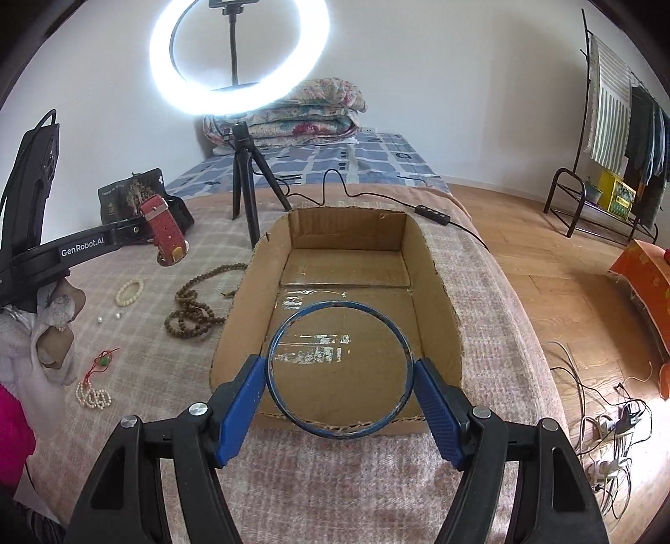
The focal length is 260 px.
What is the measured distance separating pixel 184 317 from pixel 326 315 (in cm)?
17.4

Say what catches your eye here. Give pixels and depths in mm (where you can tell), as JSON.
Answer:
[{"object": "cable", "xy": [379, 195]}, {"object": "pearl strand", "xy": [93, 398]}, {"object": "blue bangle", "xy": [398, 331]}, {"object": "box", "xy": [444, 301], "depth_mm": 202}, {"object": "red cord pendant", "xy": [103, 361]}, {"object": "brown bead necklace", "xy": [191, 310]}]

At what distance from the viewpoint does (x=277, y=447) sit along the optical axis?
0.17m

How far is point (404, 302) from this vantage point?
279mm

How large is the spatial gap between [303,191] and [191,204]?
0.28m

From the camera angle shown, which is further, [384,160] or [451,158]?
[451,158]

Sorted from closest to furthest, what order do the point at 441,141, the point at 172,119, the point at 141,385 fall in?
the point at 141,385 → the point at 172,119 → the point at 441,141

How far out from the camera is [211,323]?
256mm

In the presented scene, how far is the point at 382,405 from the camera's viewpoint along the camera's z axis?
19.4 cm

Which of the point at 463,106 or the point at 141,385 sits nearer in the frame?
the point at 141,385

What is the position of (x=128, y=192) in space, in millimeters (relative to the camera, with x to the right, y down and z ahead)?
(-410, -194, 354)

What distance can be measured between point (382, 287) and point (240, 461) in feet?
0.76

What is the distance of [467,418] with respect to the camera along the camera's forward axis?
0.07 metres

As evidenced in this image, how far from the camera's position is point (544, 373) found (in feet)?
0.69

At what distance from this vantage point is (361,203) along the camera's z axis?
48.1 cm

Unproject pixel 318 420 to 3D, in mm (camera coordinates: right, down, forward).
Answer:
(-14, 103, 186)

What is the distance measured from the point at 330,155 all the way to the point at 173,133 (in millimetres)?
690

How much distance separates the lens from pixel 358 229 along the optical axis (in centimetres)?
33.7
